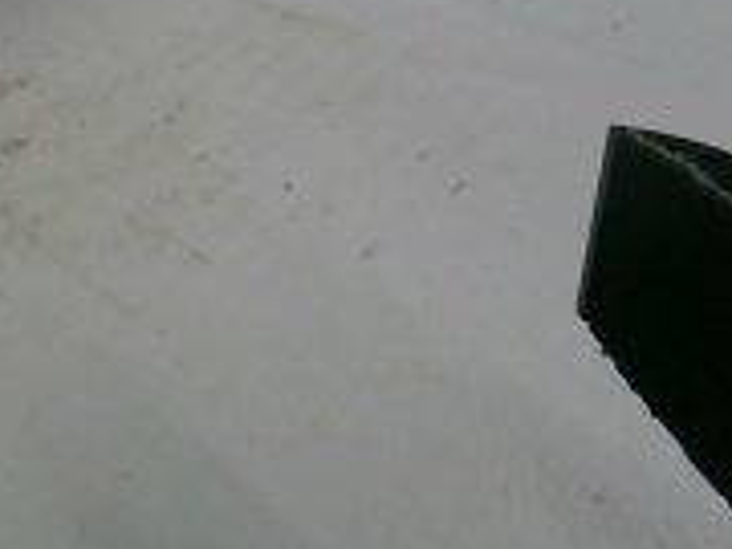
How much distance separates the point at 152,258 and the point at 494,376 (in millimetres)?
87

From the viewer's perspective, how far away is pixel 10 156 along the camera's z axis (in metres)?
0.243

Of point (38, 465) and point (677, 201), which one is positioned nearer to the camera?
point (677, 201)

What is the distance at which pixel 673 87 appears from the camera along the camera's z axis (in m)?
0.266

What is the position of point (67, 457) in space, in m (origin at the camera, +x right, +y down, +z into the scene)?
(-0.064, 0.039, 0.183)

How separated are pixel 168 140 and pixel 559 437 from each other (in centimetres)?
13.2

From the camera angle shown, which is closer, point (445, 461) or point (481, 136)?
point (445, 461)

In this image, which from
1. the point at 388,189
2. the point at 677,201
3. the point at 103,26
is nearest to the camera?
the point at 677,201

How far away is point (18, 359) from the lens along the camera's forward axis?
19.9 cm

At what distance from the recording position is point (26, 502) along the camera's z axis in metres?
0.176

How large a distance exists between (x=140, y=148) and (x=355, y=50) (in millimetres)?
76

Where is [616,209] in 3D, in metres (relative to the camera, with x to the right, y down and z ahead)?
(0.028, -0.008, 0.110)

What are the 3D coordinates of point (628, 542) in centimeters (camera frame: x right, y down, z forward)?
(4.7, 5.0, 17.9)

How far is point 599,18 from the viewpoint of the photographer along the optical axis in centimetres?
28.7

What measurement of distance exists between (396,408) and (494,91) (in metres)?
0.112

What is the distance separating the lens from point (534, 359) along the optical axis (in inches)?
8.05

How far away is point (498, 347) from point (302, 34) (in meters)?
0.130

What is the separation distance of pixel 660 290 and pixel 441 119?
0.160 m

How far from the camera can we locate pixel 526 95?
26.3cm

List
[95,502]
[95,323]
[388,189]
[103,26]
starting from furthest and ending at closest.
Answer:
[103,26] > [388,189] > [95,323] > [95,502]

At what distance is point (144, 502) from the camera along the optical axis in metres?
0.178

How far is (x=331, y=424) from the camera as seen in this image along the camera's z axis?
192mm
